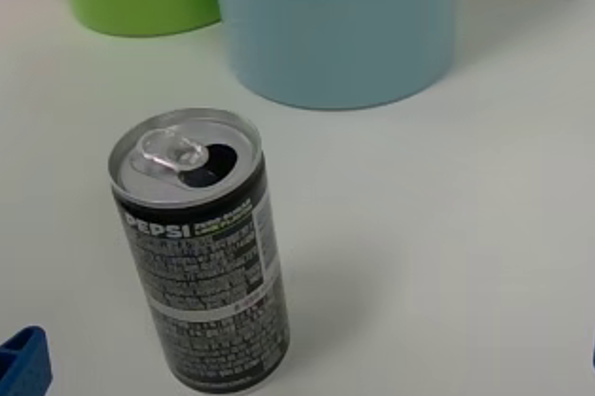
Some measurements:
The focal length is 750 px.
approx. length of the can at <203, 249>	11.2 cm
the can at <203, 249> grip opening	4.9 cm
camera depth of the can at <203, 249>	24.3 cm
